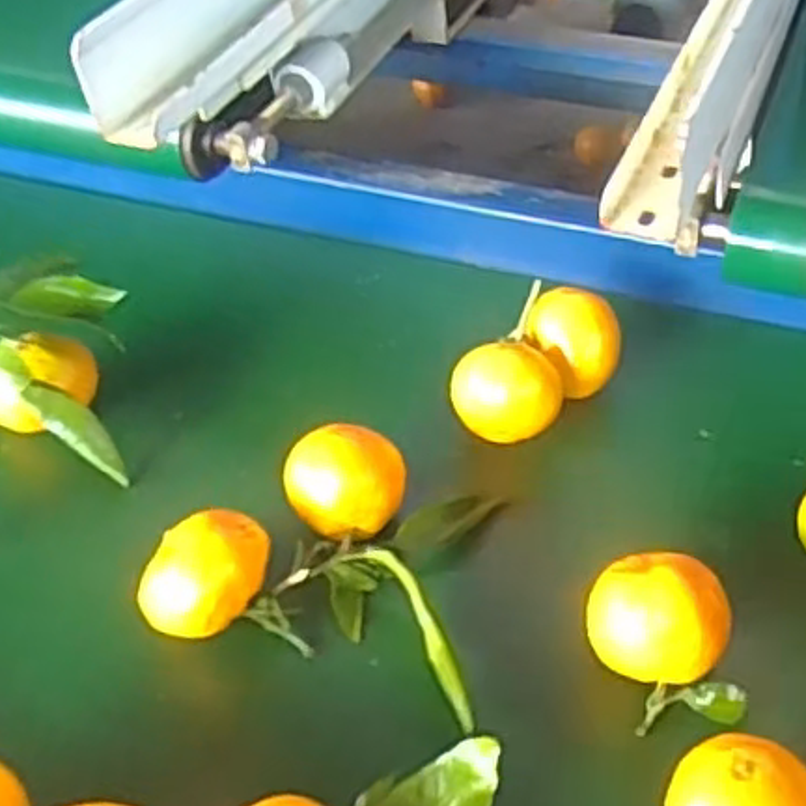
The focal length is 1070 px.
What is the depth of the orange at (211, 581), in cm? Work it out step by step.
Opposite edges: (140, 575), (266, 575)
True size ≈ 6.1 cm
Size in pixels = 266 - 140 = 126 px
Distance from the camera = focal length * true size / size in pixels = 1070 * 6.1 / 126 = 51.8 cm
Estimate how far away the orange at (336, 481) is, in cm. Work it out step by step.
Opposite edges: (281, 479), (407, 479)
True size ≈ 6.6 cm
Size in pixels = 407 - 281 = 126 px
Distance from the camera = focal length * true size / size in pixels = 1070 * 6.6 / 126 = 56.0 cm
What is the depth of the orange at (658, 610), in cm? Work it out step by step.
Opposite edges: (584, 618), (732, 618)
True size ≈ 6.9 cm
Size in pixels = 732 - 584 = 148 px
Distance from the camera = focal length * true size / size in pixels = 1070 * 6.9 / 148 = 49.9 cm
